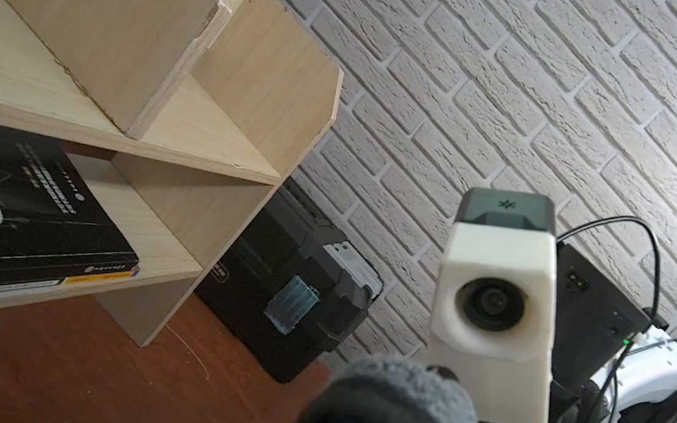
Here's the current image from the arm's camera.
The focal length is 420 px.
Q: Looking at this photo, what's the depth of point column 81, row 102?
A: 29.2 centimeters
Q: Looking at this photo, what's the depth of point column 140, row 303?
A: 49.6 centimeters
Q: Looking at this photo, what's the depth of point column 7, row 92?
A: 25.0 centimeters
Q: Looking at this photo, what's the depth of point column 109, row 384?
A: 43.6 centimeters
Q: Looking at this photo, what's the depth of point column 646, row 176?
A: 60.8 centimeters
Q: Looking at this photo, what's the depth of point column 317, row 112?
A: 48.1 centimeters
